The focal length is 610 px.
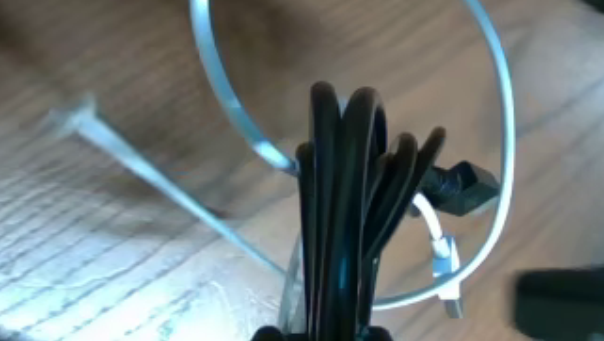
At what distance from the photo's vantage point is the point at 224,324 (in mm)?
231

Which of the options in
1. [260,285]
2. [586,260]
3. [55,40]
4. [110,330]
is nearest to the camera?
[55,40]

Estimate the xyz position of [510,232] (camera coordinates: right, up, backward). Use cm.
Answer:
(10.5, -3.1, -30.5)

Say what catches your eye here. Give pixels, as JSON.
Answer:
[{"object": "black cable", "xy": [341, 174]}]

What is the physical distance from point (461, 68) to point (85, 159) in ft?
0.540

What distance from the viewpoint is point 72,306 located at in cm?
20.2

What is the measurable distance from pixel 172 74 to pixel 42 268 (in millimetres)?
74

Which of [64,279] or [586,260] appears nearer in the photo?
[64,279]

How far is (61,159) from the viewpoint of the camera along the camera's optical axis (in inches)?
7.58

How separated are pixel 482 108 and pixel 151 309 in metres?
0.170

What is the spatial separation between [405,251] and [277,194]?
2.83 inches

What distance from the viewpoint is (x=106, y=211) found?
0.664 ft

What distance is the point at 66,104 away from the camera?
19.1 cm

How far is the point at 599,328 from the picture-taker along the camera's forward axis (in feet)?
0.304

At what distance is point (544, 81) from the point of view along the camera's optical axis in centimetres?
30.2

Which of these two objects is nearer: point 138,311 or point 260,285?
point 138,311

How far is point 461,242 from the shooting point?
28.7 cm

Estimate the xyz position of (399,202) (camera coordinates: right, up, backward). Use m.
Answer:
(0.017, -0.006, -0.108)
